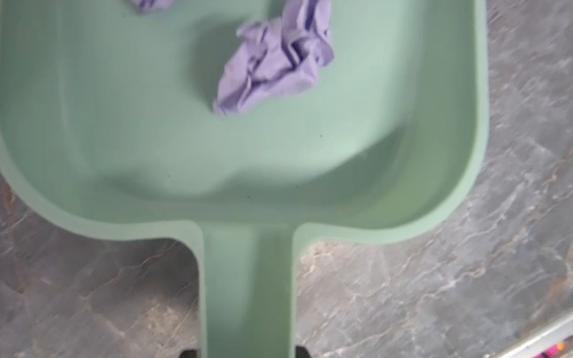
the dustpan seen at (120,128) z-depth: 10.4 centimeters
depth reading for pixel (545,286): 16.4 centimeters
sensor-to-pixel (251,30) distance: 10.2 centimeters
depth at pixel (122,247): 11.5 centimeters
